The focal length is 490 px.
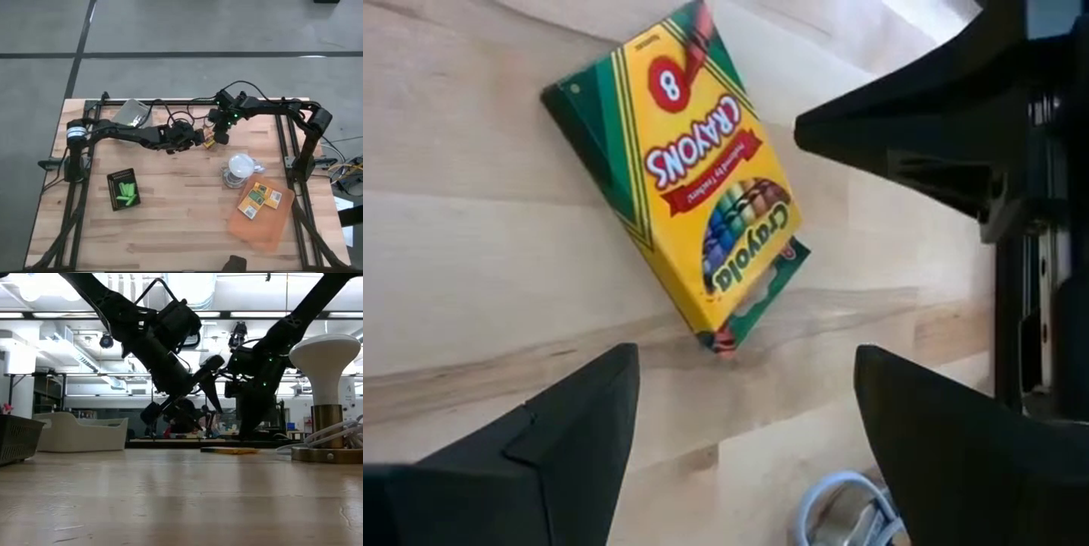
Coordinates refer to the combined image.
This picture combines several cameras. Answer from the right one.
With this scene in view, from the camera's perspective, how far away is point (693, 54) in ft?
0.550

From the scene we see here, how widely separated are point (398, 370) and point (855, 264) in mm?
212

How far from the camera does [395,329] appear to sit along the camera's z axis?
0.377ft

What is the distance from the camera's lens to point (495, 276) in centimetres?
13.2

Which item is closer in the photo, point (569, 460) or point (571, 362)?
point (569, 460)

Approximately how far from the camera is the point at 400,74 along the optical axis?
0.378 feet

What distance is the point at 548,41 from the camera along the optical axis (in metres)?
0.142

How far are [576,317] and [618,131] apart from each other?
0.191 feet

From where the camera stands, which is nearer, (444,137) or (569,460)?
(569,460)

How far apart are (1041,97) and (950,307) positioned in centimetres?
23.3

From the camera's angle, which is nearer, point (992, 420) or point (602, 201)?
point (992, 420)

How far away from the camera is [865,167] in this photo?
180 millimetres

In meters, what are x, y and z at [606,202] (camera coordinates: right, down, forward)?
(-0.039, -0.023, 0.156)

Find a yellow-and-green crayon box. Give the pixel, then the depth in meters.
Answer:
[698,173], 0.170 meters

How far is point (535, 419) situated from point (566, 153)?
0.099 meters

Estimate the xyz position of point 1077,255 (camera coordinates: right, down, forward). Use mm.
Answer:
(97, -5, 139)

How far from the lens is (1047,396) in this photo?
0.132 m

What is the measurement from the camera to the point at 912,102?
0.544 feet
